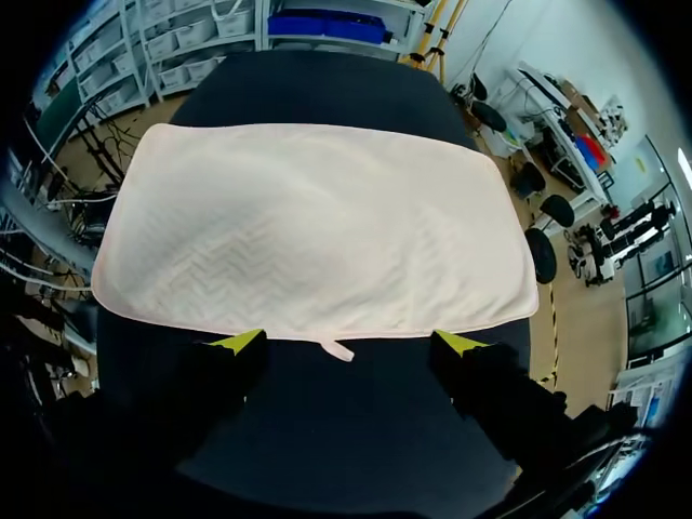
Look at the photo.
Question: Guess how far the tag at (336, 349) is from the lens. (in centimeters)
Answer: 22.9 cm.

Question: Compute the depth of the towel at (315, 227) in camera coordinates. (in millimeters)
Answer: 272 mm.

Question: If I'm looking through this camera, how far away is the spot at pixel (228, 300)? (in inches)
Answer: 8.9 in.

